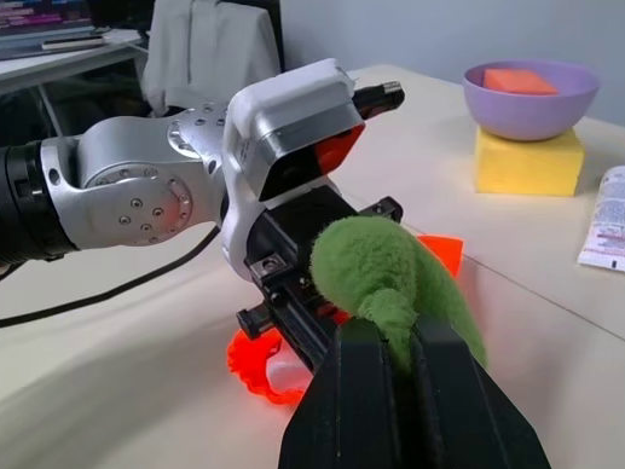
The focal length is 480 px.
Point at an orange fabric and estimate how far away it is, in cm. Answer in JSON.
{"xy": [518, 81], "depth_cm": 50.3}
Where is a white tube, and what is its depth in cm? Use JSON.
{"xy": [617, 244], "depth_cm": 40.2}
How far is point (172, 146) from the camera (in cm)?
23.7
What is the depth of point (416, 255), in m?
0.108
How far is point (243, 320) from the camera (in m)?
0.210
